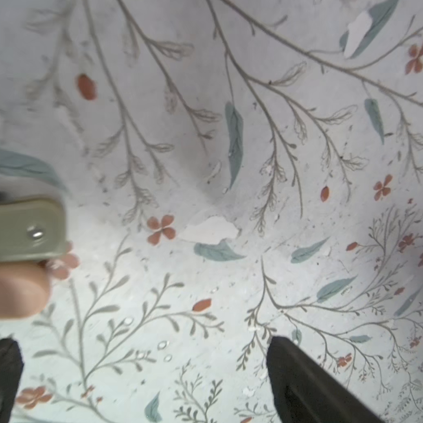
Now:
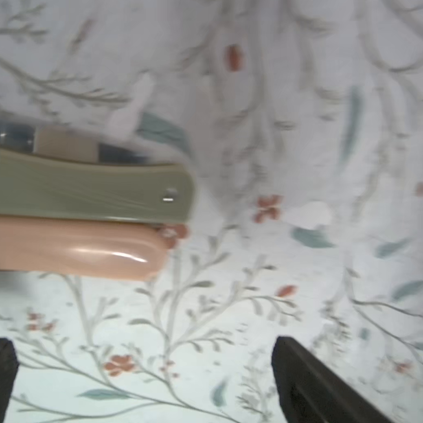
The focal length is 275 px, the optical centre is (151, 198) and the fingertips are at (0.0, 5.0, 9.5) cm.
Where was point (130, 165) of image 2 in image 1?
out of view
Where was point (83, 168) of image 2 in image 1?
out of view
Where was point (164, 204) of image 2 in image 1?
[33, 240]
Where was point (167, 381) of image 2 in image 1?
[92, 405]
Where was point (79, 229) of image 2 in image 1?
out of view
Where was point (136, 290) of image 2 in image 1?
[34, 324]
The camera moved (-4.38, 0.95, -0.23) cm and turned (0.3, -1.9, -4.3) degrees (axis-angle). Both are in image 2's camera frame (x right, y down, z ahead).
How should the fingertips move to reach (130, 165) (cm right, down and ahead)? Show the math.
In image 1: out of view, so can't triangulate
Estimated depth ≈ 9.9 cm
Right of the camera = (x - centre x) × depth / focal length = (130 - 151) × 9.9 / 275 = -0.8 cm
Down from the camera = (y - centre y) × depth / focal length = (165 - 198) × 9.9 / 275 = -1.2 cm
Offset = (right, down, depth) - fingertips = (-0.8, -1.2, 9.9) - (0.0, 5.0, 9.5) = (-0.8, -6.2, 0.4) cm
Would closing now pinch that exact spot? no
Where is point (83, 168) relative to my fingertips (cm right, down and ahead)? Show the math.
In image 1: out of view, so can't triangulate
Estimated depth ≈ 8.7 cm
Right of the camera = (x - centre x) × depth / focal length = (83 - 151) × 8.7 / 275 = -2.2 cm
Down from the camera = (y - centre y) × depth / focal length = (168 - 198) × 8.7 / 275 = -0.9 cm
Offset = (right, down, depth) - fingertips = (-2.2, -0.9, 8.7) - (0.0, 5.0, 9.5) = (-2.2, -5.9, -0.8) cm
Would closing now pinch that exact spot? no
